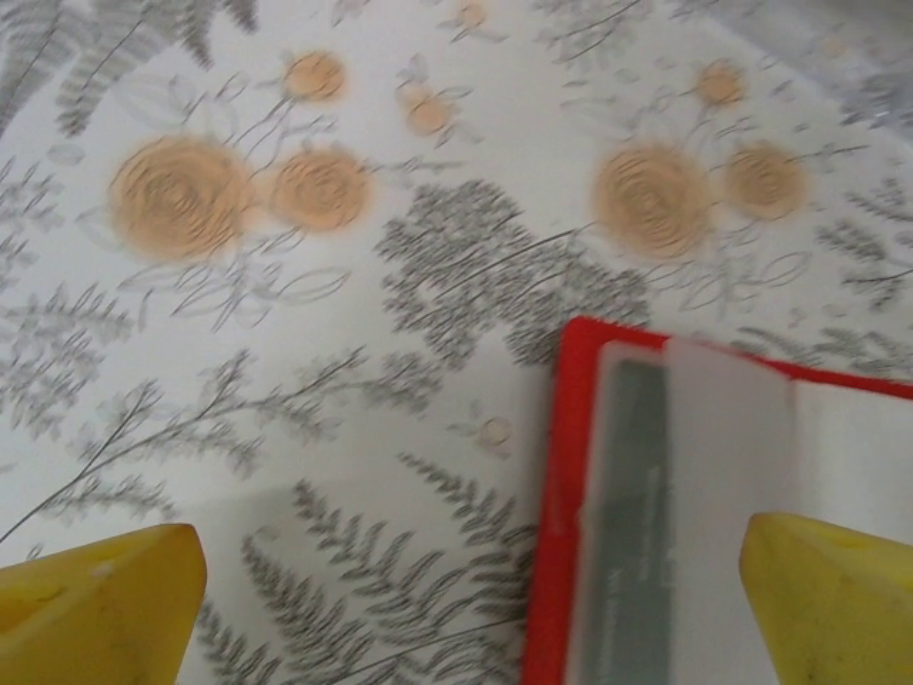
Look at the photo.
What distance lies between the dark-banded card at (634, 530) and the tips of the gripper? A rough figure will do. 8 cm
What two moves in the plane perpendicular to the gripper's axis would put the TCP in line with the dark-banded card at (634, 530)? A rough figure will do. right by 5 cm, down by 4 cm
